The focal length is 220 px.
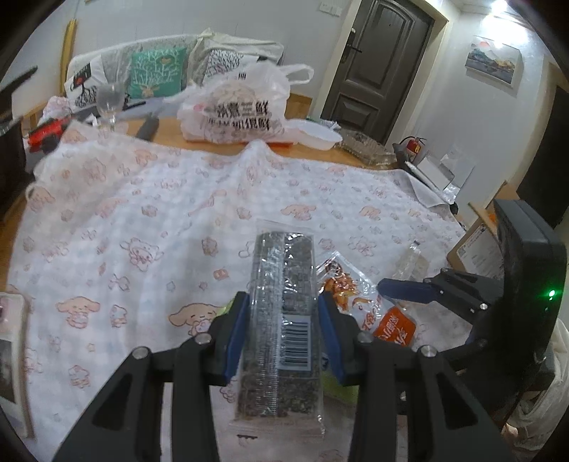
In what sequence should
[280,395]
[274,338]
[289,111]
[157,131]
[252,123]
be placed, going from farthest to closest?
[289,111] → [157,131] → [252,123] → [274,338] → [280,395]

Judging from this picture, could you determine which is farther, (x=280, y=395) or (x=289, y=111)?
(x=289, y=111)

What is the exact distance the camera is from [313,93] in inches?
56.99

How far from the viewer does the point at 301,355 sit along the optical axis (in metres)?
0.10

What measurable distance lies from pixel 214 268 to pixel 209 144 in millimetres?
283

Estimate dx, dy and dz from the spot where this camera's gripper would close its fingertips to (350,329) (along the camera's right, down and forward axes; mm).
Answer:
(29, 3, -46)

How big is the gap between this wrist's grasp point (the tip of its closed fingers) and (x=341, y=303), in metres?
0.07

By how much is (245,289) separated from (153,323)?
0.274 ft

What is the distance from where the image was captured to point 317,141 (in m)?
0.46

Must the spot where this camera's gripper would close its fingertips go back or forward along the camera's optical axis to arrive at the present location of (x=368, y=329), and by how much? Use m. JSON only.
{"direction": "forward", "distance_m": 0.026}

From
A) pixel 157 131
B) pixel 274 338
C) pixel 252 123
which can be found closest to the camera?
pixel 274 338

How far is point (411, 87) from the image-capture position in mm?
1534

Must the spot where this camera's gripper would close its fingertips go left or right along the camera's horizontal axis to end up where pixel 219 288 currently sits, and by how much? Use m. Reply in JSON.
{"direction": "left", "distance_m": 0.055}

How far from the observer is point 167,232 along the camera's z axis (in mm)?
199

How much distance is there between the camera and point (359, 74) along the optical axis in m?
1.49

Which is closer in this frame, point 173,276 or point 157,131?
point 173,276

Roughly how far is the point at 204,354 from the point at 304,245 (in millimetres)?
96

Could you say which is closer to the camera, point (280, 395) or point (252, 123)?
point (280, 395)

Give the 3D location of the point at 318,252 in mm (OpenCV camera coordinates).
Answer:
(39, 14, 240)

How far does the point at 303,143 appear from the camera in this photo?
1.562 ft

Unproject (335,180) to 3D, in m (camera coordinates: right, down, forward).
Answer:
(0.096, -0.112, 0.384)

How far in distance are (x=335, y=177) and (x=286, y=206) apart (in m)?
0.16

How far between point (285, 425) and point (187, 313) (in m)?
0.11

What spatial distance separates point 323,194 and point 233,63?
1314 millimetres

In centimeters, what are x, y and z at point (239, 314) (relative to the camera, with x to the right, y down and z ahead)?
(-2.1, 3.5, 9.7)

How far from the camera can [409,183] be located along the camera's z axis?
0.46 meters

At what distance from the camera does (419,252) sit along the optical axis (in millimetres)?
280
